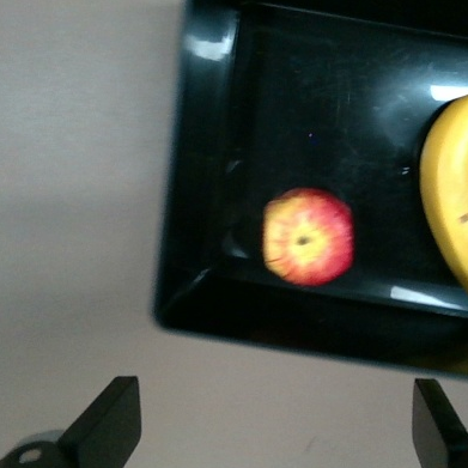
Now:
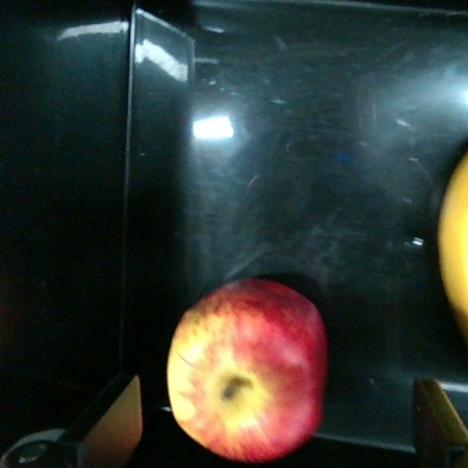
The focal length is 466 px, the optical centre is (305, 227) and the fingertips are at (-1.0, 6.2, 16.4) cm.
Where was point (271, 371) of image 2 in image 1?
[328, 229]
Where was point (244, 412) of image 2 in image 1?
[310, 254]
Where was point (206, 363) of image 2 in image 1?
[292, 223]
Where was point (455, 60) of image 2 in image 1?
[434, 61]
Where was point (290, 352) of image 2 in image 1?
[337, 220]
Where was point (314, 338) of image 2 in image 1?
[349, 216]
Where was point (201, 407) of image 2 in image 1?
[286, 250]
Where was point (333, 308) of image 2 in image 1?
[352, 210]
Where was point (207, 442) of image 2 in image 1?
[287, 271]
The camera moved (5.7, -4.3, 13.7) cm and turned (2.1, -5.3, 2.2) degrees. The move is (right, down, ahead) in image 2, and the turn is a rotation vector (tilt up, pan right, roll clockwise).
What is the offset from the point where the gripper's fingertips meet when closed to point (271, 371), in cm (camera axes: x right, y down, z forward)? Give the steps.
Same point in image 1: (328, 229)
Lens distortion: small
With the camera's turn undone = (328, 229) rotated by (-2.1, 5.3, -2.2) degrees = (372, 244)
Shift in y = 244 - 371 = -127 px
Pixels from centre = 244 - 227 = 17 px
Depth = (focal length * move down - pixels from centre * move ahead) / shift = (466 * (-4.3) - 17 * 13.7) / (-127) = (-2003.8 - 232.9) / (-127) = -2236.7 / (-127) = 17.6 cm
Right of the camera = (x - centre x) * depth / focal length = (271 - 305) * 17.6 / 466 = -1.3 cm
Down from the camera = (y - centre y) * depth / focal length = (371 - 227) * 17.6 / 466 = 5.4 cm
Offset = (right, down, depth) - fingertips = (-1.3, 5.4, 17.6) - (-1.0, 6.2, 16.4) = (-0.3, -0.8, 1.2) cm
Would the fingertips close on that exact spot? maybe
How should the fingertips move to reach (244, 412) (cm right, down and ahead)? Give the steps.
Same point in image 1: (310, 254)
Lens distortion: small
With the camera's turn undone = (310, 254) rotated by (-2.1, 5.3, -2.2) degrees = (355, 270)
Shift in y = 270 - 412 = -142 px
Pixels from centre = 270 - 227 = 43 px
Depth = (focal length * move down - pixels from centre * move ahead) / shift = (466 * (-4.3) - 43 * 13.7) / (-142) = (-2003.8 - 589.1) / (-142) = -2592.9 / (-142) = 18.3 cm
Right of the camera = (x - centre x) * depth / focal length = (244 - 305) * 18.3 / 466 = -2.4 cm
Down from the camera = (y - centre y) * depth / focal length = (412 - 227) * 18.3 / 466 = 7.3 cm
Offset = (right, down, depth) - fingertips = (-2.4, 7.3, 18.3) - (-1.0, 6.2, 16.4) = (-1.4, 1.1, 1.9) cm
Would the fingertips close on that exact spot? no
